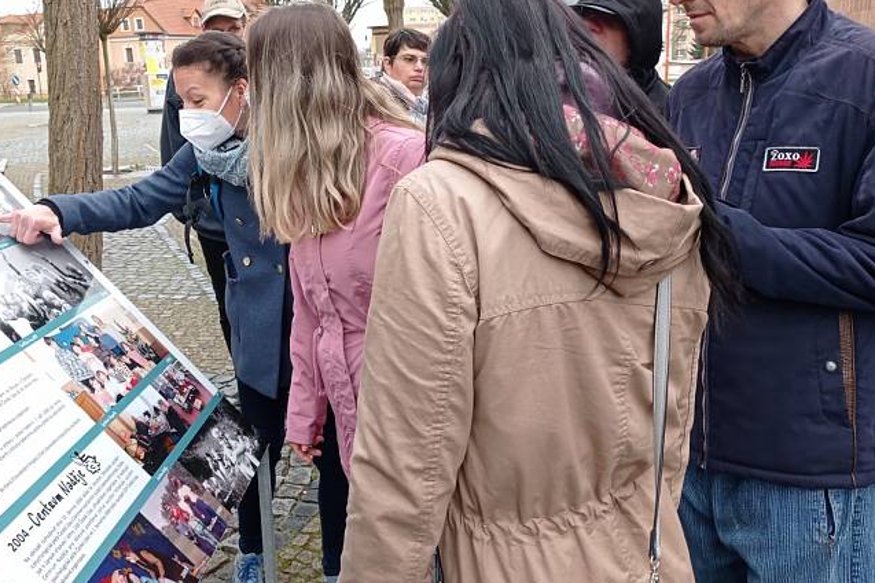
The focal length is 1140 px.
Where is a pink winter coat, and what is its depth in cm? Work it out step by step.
Pixel: (341, 297)
Edge pixels: (302, 440), (385, 124)
Apparent span = √((385 − 302)² + (440 − 124)²) = 327 px
Real span ≈ 73.9 cm
Distance = focal length × real span ÷ apparent span = 1140 × 73.9 ÷ 327 = 257.6 cm
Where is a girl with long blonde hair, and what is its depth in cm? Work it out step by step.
Pixel: (322, 213)
Edge pixels: (313, 3), (334, 580)
Apparent span = √((334 − 313)² + (580 − 3)²) = 577 px
Real span ≈ 131.0 cm
Distance = focal length × real span ÷ apparent span = 1140 × 131.0 ÷ 577 = 258.8 cm
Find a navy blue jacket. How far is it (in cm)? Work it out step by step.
Pixel: (239, 261)
Edge pixels: (124, 187), (291, 366)
Apparent span = √((291 − 124)² + (366 − 187)²) = 245 px
Real span ≈ 64.0 cm
Distance = focal length × real span ÷ apparent span = 1140 × 64.0 ÷ 245 = 297.8 cm
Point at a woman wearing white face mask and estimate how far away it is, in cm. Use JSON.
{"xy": [242, 263], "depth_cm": 297.4}
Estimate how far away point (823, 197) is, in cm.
209.7
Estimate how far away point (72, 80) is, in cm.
373.2
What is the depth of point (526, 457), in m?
1.881
